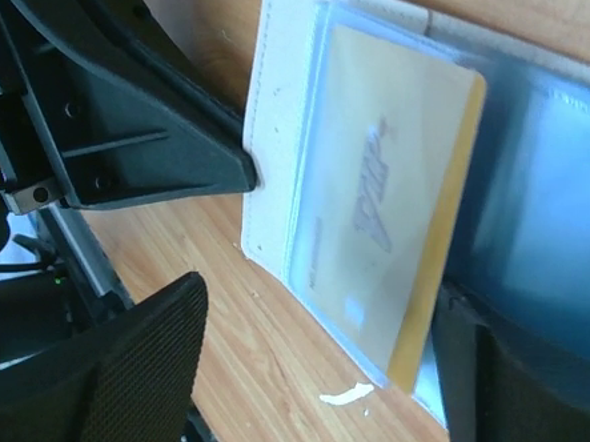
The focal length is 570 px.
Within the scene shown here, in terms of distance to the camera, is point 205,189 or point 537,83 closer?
point 537,83

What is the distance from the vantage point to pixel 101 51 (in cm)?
20.4

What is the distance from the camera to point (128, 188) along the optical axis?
0.229m

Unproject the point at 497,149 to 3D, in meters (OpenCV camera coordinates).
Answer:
(0.046, -0.016, 0.126)

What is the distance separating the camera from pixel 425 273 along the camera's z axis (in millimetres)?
132

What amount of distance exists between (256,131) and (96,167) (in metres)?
0.078

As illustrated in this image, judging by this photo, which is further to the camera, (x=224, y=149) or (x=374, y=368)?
(x=224, y=149)

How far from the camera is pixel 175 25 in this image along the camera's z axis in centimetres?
26.3

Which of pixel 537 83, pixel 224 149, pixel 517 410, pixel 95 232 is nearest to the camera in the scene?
pixel 517 410

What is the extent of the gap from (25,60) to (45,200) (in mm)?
53

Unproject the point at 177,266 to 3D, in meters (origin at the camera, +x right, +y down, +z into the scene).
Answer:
(-0.061, 0.024, 0.310)

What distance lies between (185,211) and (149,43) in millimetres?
98

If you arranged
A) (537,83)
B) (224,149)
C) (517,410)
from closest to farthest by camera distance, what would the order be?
(517,410) < (537,83) < (224,149)

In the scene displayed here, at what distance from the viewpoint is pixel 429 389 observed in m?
0.150

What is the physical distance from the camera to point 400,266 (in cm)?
13.8

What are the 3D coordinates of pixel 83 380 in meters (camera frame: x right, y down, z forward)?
(-0.029, 0.022, 0.082)

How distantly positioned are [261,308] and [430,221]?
12.8 cm

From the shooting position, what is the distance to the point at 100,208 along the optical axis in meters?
0.230

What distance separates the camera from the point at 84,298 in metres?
0.445

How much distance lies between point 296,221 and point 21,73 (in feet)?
0.382

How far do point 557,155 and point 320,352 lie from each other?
123mm

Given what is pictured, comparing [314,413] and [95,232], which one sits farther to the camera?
[95,232]

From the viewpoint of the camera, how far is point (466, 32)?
13.3 cm
